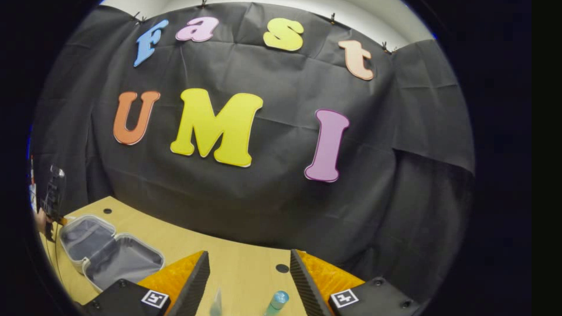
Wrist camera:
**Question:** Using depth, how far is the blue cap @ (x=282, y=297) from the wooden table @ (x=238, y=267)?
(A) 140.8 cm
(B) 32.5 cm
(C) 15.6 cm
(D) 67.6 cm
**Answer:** B

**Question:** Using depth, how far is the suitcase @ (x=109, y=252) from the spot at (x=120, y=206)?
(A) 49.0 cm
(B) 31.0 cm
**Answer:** A

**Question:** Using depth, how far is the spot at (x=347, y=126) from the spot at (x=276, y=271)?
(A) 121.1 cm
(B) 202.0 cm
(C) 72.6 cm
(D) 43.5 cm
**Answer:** C

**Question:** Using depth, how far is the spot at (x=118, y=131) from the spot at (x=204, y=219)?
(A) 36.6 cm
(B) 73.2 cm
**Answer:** B

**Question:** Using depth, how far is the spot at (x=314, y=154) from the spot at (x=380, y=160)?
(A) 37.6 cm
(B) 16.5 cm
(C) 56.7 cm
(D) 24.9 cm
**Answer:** A

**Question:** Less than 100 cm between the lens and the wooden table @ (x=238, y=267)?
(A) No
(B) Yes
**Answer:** B

